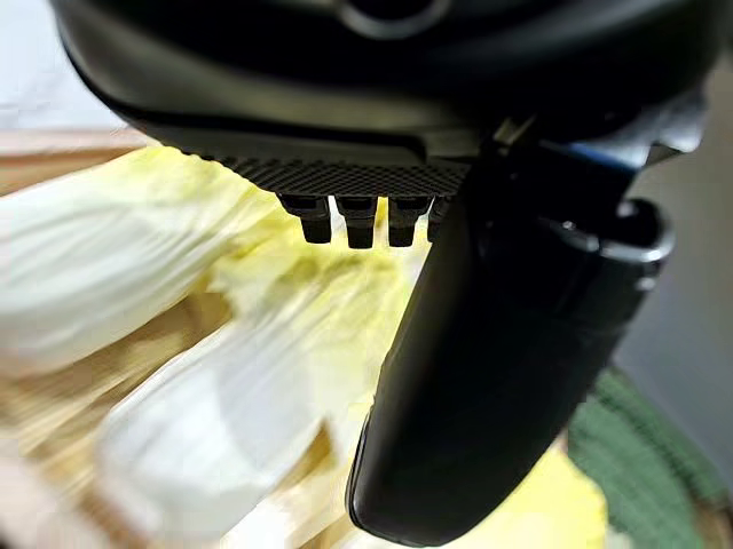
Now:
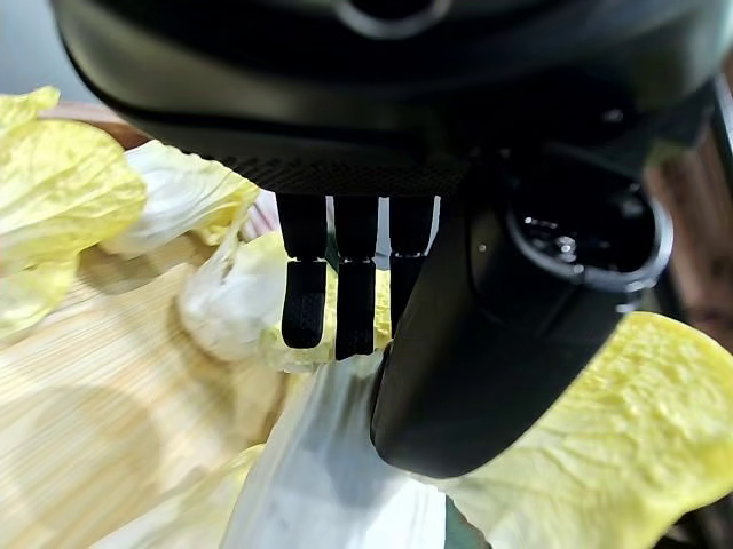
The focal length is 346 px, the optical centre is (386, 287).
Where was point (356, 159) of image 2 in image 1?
on the gripper
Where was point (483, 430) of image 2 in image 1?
on the gripper
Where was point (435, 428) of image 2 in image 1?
on the gripper
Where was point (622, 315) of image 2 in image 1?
on the gripper
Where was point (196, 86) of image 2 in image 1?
on the gripper
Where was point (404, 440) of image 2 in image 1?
on the gripper
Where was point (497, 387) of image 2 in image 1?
on the gripper
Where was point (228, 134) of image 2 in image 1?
on the gripper
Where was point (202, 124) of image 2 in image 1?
on the gripper
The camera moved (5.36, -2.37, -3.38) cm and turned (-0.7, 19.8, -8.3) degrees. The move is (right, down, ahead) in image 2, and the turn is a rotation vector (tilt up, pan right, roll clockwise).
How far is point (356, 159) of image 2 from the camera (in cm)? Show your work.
Same point in image 1: it moves with the camera, so can't triangulate
Depth: about 6.4 cm
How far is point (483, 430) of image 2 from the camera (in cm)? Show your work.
Same point in image 1: it moves with the camera, so can't triangulate
Depth: about 7.4 cm
